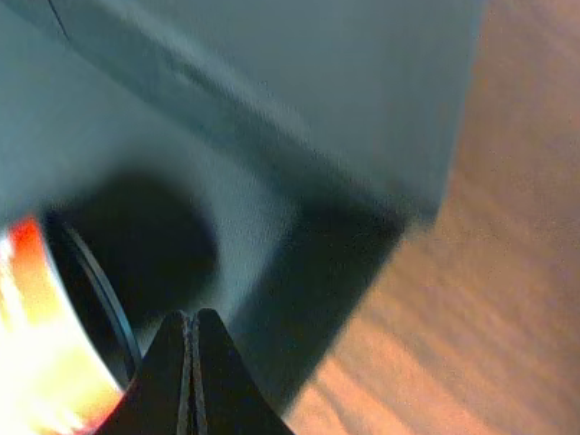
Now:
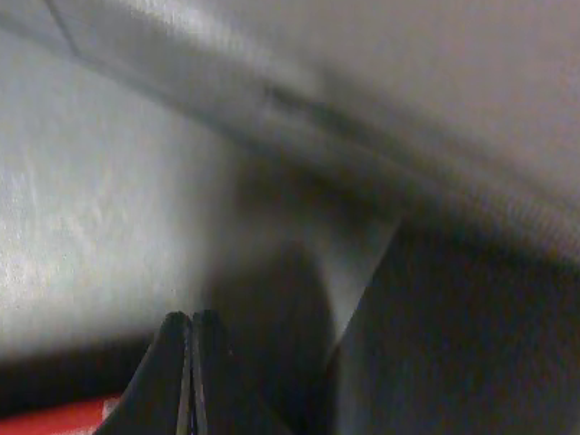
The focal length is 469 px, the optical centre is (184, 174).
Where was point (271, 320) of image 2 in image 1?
[185, 271]
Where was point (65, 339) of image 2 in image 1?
hidden
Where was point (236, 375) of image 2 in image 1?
on the gripper
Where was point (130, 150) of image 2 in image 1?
[94, 120]
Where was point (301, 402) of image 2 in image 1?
hidden
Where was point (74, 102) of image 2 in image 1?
[57, 78]
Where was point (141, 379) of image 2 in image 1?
on the gripper
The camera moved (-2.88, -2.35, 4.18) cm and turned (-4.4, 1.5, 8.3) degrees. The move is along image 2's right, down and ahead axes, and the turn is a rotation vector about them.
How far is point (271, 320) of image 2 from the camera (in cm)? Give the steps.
Same point in image 1: (185, 271)
Lens distortion: small
With the camera's turn undone = (185, 271) rotated by (4.4, -1.5, -8.3) degrees = (184, 234)
Disparity in x = 184 - 271 = -87 px
Pixels from centre = 184 - 184 = 0 px
Depth = (focal length × move right - pixels from centre × move ahead) / disparity = (469 × (-2.88) - 0 × 4.18) / (-87) = (-1350.72 - 0) / (-87) = -1350.72 / (-87) = 15.5 cm
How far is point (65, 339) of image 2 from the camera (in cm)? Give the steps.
Same point in image 1: hidden, so can't triangulate
Depth by eye ≈ 14.9 cm
